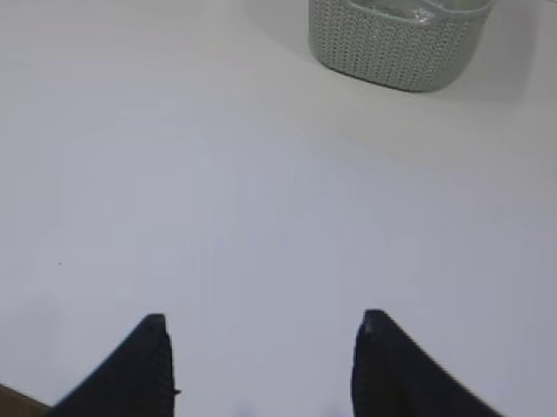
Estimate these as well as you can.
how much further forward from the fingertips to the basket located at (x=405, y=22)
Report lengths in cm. 36.3 centimetres or so.
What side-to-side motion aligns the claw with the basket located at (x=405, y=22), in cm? Estimate: 11.8 centimetres to the right.
